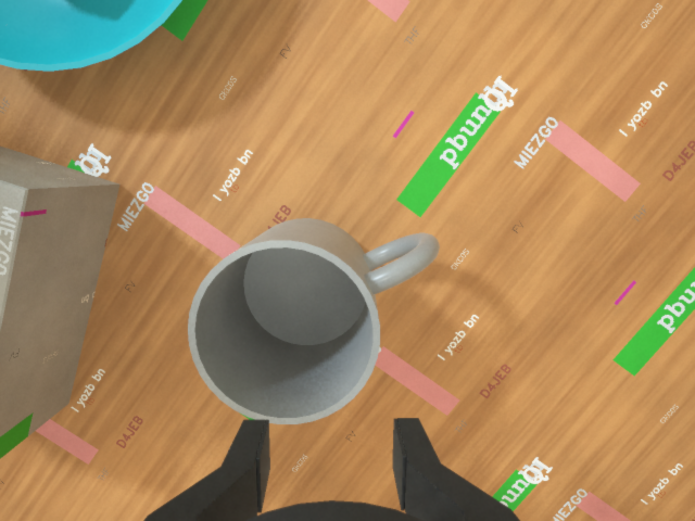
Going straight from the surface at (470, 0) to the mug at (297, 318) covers 200 millimeters.
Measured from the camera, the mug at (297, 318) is 290 millimeters away.
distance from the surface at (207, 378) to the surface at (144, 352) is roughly 117 millimeters
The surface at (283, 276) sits 285 millimeters from the camera.
